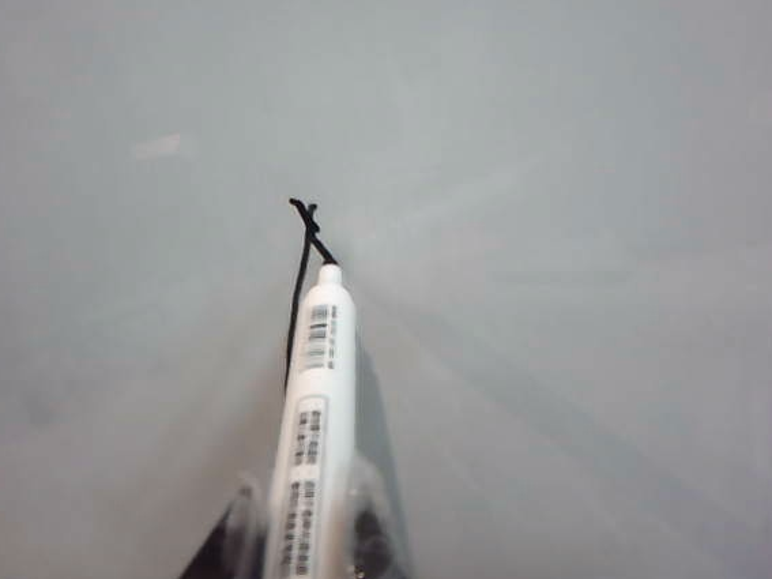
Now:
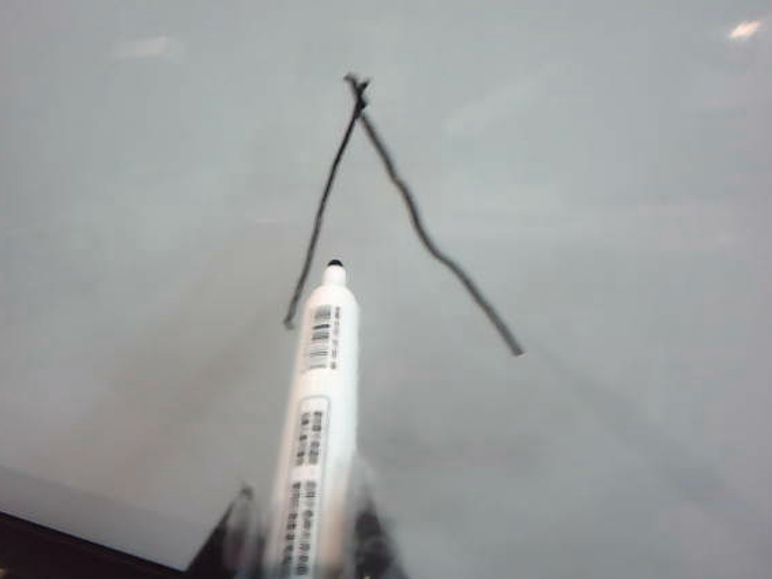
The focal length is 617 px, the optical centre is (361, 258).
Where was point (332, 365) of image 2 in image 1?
moved
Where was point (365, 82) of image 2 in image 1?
[314, 204]
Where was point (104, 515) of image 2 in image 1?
out of view
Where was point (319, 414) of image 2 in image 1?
moved
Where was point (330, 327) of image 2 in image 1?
moved
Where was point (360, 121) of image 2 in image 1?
[313, 246]
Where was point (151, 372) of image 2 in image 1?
[145, 524]
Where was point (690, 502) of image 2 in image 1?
out of view
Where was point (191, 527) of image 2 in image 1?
out of view
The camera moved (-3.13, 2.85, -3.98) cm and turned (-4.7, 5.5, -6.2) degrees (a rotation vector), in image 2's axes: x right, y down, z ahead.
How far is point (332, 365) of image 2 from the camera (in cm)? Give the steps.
In image 1: it moved, so can't triangulate
Estimated depth ≈ 12.1 cm
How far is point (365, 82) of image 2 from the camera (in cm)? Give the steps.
In image 1: (314, 204)
Lens distortion: small
With the camera's turn undone = (314, 204) rotated by (4.7, -5.5, 6.2) degrees = (262, 143)
Disparity in x = 262 - 365 = -103 px
Pixels from centre = 262 - 361 = -99 px
Depth = (focal length * move right - pixels from centre * move ahead) / disparity = (617 * (-3.13) - (-99) * (-3.98)) / (-103) = (-1931.21 - 394.02) / (-103) = -2325.23 / (-103) = 22.6 cm
